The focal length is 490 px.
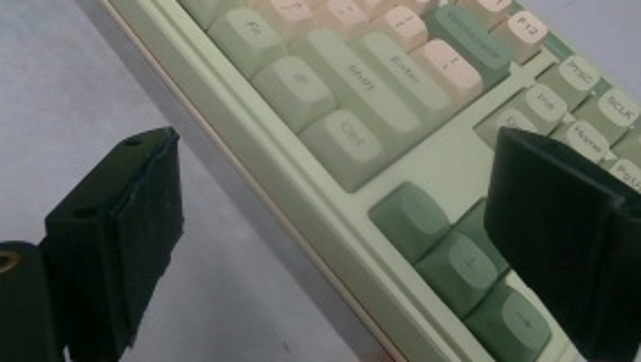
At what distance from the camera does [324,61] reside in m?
0.155

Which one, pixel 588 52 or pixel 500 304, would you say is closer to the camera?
pixel 500 304

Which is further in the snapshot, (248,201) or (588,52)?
(588,52)

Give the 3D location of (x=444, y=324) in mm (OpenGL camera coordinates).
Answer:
(32, -37, -131)

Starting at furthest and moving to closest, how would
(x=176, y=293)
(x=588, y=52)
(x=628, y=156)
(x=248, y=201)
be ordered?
1. (x=588, y=52)
2. (x=628, y=156)
3. (x=248, y=201)
4. (x=176, y=293)

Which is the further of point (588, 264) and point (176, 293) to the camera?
point (176, 293)

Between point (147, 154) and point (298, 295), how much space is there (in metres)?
0.075

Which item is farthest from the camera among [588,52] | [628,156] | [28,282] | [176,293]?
[588,52]

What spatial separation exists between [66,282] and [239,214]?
3.26 inches

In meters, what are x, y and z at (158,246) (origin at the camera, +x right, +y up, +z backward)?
(-0.028, -0.011, -0.085)

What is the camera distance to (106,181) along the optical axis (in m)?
0.075

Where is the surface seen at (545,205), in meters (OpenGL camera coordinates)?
(0.039, -0.004, -0.087)

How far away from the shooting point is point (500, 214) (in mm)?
100

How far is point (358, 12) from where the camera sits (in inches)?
6.80

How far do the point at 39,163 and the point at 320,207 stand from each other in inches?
3.17

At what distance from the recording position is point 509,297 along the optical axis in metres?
0.135

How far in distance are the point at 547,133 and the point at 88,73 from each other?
0.528 ft

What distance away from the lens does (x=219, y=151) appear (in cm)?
15.8

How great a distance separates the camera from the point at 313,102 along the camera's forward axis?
0.145 meters

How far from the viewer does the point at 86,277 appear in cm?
6.7

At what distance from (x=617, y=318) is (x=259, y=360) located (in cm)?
8.5

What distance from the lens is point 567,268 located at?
0.083 m

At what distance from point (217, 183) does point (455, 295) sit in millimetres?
76
